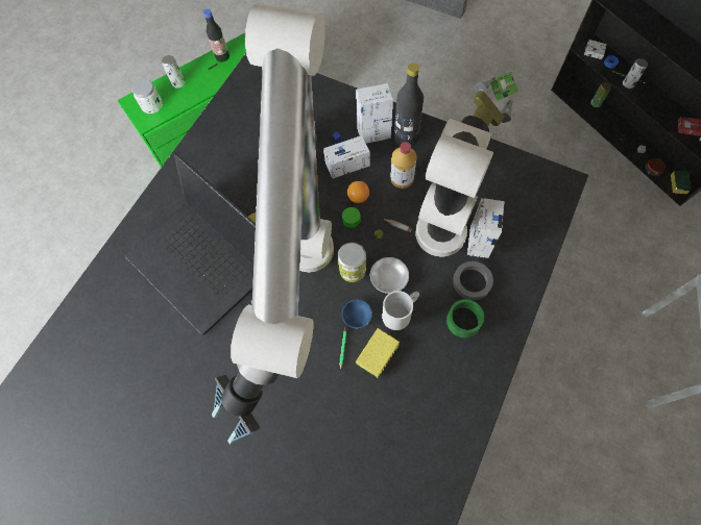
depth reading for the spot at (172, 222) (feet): 5.1
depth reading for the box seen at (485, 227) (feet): 4.4
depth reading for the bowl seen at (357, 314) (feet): 4.8
